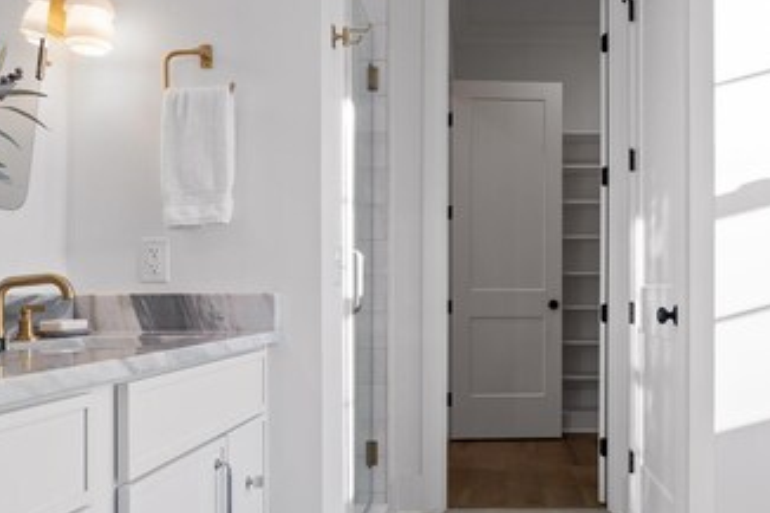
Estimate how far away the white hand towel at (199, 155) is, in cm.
213.5
